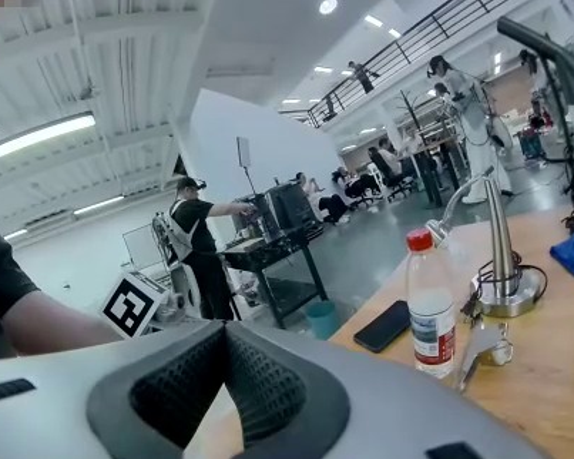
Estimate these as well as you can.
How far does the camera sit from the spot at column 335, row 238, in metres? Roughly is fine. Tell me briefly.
Around 3.4 metres.

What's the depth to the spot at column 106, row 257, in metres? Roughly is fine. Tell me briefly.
3.3 metres from the camera.

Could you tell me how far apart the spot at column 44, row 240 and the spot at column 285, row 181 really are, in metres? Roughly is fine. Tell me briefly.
Looks like 5.0 metres.

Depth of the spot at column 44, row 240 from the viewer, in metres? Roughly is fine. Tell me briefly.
The camera is 2.6 metres from the spot at column 44, row 240.

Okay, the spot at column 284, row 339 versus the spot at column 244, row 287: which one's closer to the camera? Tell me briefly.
The spot at column 284, row 339 is closest.

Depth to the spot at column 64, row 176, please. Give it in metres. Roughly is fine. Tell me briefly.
It's 2.3 metres away.

